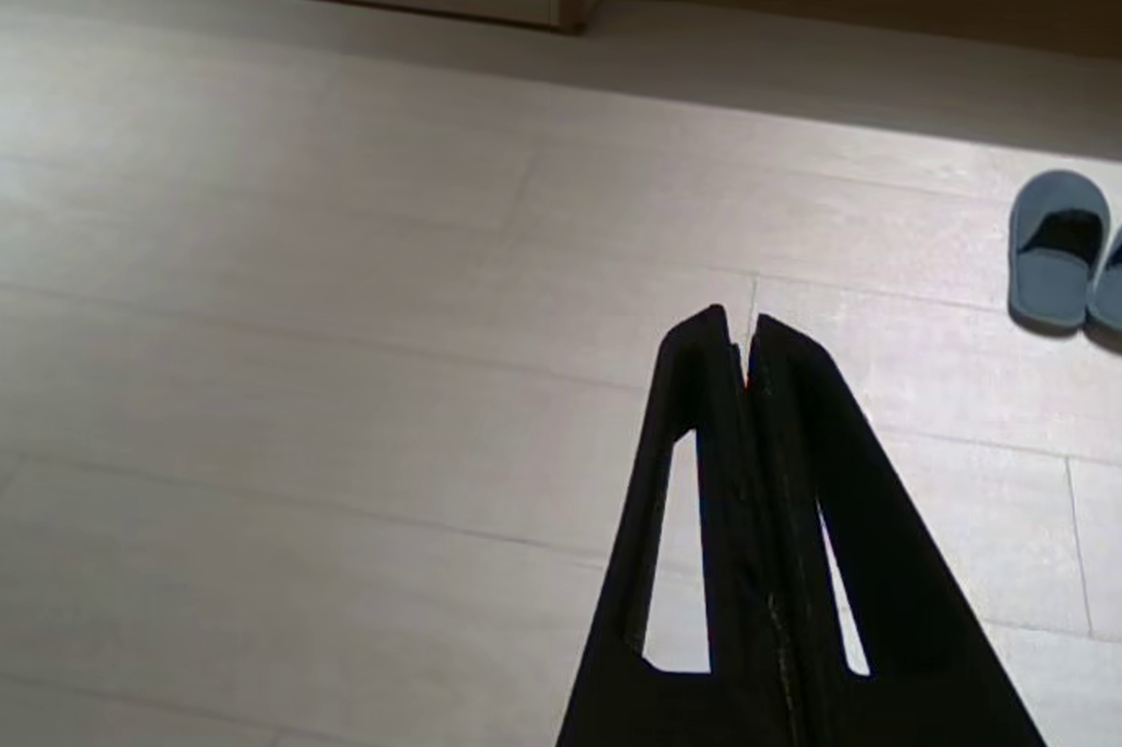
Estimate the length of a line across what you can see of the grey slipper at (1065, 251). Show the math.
Physical size: about 9.6 cm
Edge pixels: (1011, 237), (1099, 260)
Size in the image = sqrt((1099 - 1011)^2 + (260 - 237)^2) = 91 px
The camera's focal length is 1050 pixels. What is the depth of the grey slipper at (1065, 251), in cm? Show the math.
Distance = focal length * physical size / size in the image = 1050 * 9.6 / 91 = 110.8 cm
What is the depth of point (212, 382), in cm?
97.4
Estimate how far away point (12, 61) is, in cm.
130.9
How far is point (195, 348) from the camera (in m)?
1.00
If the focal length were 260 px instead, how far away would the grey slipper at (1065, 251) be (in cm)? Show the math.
Distance = focal length * physical size / size in the image = 260 * 9.6 / 91 = 27.4 cm
